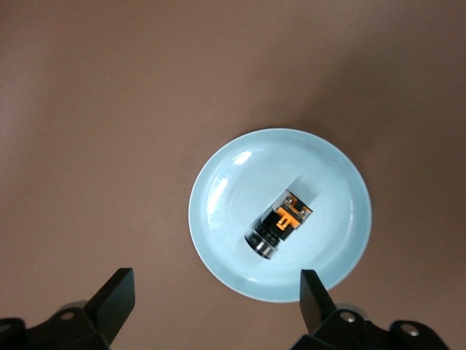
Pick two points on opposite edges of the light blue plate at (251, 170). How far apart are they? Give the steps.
True size ~ 18.5 cm
Edge pixels: (195, 246), (363, 182)
Size in pixels = sqrt((363 - 195)**2 + (246 - 182)**2) = 180 px
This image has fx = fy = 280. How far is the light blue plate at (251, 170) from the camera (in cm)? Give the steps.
Distance = focal length * true size / size in pixels = 280 * 18.5 / 180 = 28.8 cm
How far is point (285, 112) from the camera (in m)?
0.287
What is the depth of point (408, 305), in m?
0.307
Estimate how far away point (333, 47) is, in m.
0.270
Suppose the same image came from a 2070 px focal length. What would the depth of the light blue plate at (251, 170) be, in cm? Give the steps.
Distance = focal length * true size / size in pixels = 2070 * 18.5 / 180 = 212.8 cm
